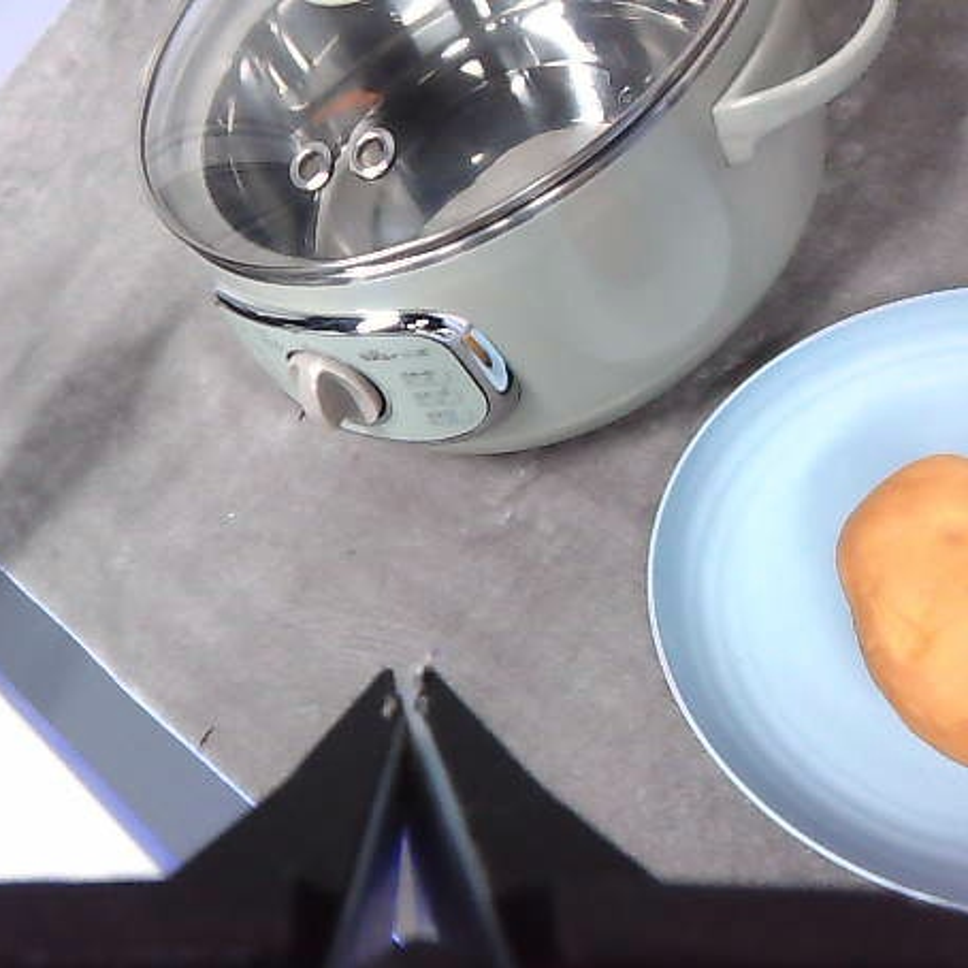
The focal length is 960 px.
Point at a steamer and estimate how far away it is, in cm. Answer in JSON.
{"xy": [561, 280], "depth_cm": 30.3}
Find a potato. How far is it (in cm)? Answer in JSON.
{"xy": [964, 606], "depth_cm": 25.7}
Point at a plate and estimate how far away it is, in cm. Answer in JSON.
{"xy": [751, 621], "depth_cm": 33.0}
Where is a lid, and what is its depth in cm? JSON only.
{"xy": [433, 107], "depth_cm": 45.4}
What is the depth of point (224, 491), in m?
0.472
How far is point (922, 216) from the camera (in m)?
0.376
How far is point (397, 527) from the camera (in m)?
0.418
